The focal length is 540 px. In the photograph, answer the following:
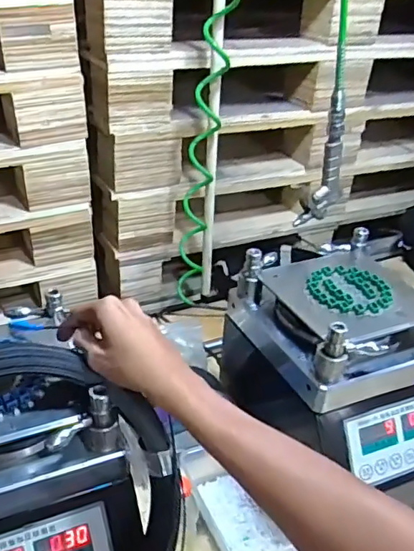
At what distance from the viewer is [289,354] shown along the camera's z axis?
65.1 centimetres

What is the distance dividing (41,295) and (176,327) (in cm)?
39.8

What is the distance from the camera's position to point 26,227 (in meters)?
1.008

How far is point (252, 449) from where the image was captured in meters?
0.402

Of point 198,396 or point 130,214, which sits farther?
point 130,214

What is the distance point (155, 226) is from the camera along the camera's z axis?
1.126 metres

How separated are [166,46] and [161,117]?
0.120 m

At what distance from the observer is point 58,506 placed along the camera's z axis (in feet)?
1.620

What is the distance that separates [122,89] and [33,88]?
0.157 metres

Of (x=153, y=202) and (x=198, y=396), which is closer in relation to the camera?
(x=198, y=396)

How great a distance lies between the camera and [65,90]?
0.937 metres

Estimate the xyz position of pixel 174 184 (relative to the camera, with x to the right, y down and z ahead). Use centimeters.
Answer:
(-6.8, -18.2, 110.6)

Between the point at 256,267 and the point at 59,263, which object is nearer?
the point at 256,267

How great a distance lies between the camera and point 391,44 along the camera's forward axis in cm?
120.4

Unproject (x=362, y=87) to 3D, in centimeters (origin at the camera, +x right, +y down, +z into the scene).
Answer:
(33.2, -40.4, 123.5)

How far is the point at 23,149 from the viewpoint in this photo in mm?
940

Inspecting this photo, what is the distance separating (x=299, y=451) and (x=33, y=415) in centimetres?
24.2

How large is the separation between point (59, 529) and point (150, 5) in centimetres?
82.9

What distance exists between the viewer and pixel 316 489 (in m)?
0.377

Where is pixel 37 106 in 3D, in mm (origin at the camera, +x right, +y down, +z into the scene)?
(-290, -286, 925)

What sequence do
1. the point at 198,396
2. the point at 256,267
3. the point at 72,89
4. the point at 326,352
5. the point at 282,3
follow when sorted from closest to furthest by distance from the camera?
the point at 198,396 < the point at 326,352 < the point at 256,267 < the point at 72,89 < the point at 282,3

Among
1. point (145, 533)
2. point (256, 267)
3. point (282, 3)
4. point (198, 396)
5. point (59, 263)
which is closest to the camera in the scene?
point (198, 396)

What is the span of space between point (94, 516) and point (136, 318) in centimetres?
20.0
